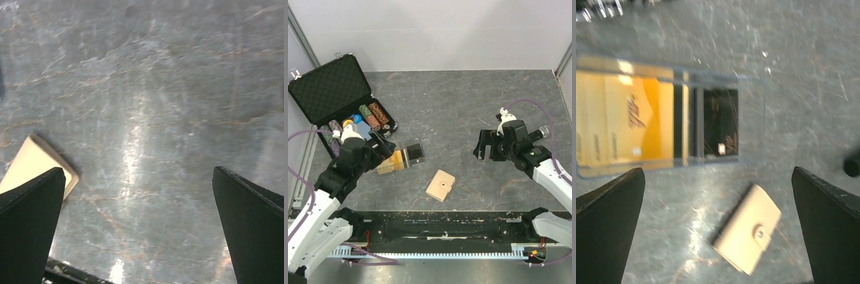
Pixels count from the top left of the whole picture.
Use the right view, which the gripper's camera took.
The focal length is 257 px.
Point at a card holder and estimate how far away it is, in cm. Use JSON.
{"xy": [747, 229], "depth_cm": 35.3}
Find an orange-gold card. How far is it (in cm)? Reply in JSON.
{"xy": [626, 121], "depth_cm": 25.4}
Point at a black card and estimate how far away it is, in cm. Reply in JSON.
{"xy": [721, 122], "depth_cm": 31.4}
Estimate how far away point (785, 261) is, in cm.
43.8
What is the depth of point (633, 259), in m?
0.277
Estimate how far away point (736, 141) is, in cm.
33.0
